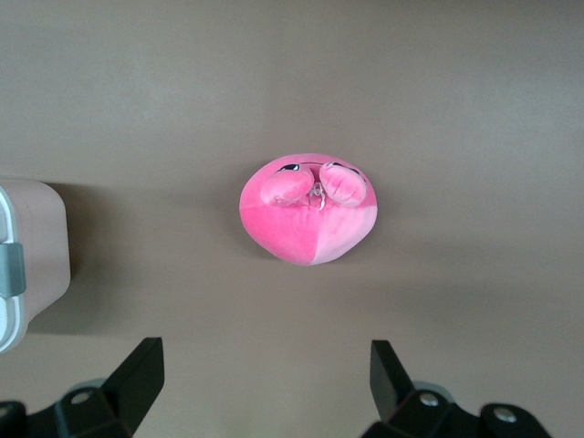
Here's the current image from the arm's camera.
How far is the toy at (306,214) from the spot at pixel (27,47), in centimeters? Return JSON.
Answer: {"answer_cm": 48.7}
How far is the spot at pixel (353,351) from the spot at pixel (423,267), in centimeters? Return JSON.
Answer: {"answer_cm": 18.4}
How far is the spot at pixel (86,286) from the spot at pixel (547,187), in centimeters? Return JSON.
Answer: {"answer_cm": 75.5}
